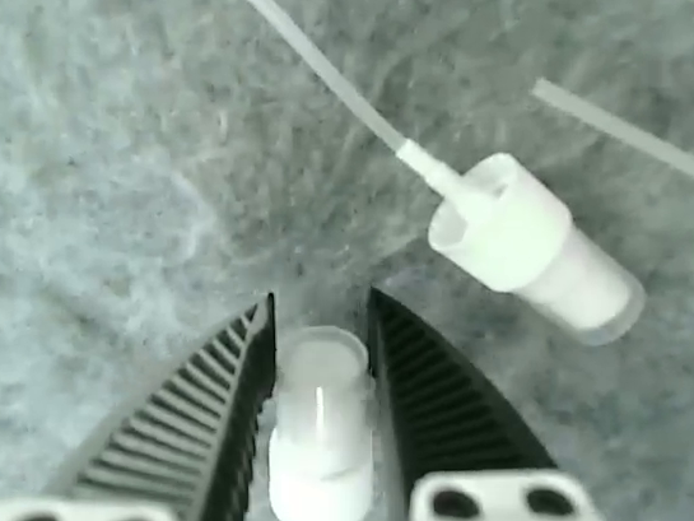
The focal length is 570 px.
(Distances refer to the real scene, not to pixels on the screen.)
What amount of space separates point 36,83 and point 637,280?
128 mm

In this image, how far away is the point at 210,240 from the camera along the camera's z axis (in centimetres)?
12.5

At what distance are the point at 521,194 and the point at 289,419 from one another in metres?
0.07

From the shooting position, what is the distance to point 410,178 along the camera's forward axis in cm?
12.1

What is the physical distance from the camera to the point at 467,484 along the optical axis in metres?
0.08

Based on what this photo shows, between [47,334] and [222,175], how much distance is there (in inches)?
2.22

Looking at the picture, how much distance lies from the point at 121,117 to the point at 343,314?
63mm

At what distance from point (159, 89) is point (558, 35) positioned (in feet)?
0.26

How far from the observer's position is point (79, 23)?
0.11 metres

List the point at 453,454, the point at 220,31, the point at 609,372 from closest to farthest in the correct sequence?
the point at 453,454
the point at 220,31
the point at 609,372

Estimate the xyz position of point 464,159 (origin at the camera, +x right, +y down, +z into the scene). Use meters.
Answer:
(0.024, -0.021, 0.120)

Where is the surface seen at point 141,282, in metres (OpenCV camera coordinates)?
(-0.046, 0.005, 0.128)

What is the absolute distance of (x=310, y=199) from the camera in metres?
0.12

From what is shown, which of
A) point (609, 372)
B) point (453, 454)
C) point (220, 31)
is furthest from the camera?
point (609, 372)

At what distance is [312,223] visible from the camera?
0.12 metres

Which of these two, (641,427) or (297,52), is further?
(641,427)

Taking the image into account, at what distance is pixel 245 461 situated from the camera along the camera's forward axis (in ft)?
0.32

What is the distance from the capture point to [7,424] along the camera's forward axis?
140 millimetres

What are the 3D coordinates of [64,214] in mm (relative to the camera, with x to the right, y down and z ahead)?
(-61, -10, 124)

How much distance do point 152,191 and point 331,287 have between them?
44 mm

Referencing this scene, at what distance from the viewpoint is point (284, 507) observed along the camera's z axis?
0.13 m

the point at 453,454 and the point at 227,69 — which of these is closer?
the point at 453,454
